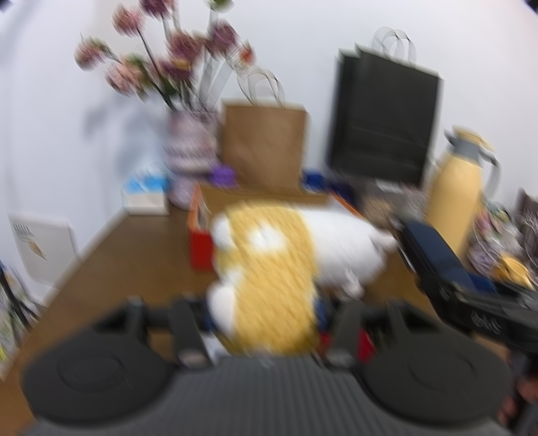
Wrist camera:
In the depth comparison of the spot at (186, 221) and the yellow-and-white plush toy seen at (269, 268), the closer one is the yellow-and-white plush toy seen at (269, 268).
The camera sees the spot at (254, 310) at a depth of 100 mm.
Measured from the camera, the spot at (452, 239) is 455 mm away.
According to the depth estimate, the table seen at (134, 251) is 392 mm from the camera.
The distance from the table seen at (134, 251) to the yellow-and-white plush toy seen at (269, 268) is 361 mm.
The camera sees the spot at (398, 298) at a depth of 364 mm.
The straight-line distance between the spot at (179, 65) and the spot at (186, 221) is 321 mm.
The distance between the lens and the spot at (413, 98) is 491 mm.
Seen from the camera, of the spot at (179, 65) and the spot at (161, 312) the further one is the spot at (179, 65).
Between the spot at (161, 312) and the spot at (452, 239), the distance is 589 mm.
